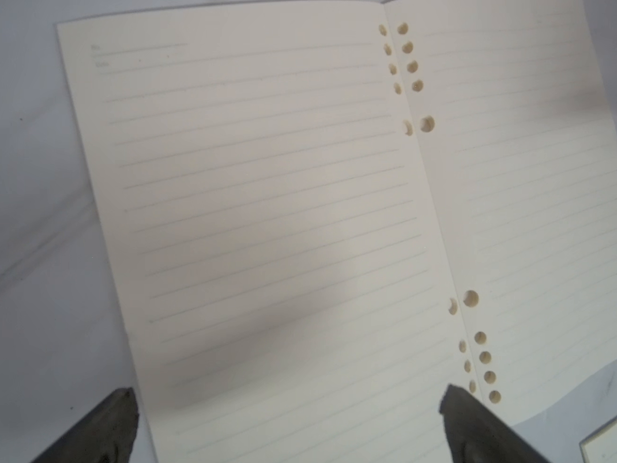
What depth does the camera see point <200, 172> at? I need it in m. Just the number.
0.127
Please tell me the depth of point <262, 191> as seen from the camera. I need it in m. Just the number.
0.135
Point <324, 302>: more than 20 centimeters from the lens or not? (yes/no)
No.
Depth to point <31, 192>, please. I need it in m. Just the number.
0.108
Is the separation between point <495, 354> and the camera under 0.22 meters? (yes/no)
Yes.
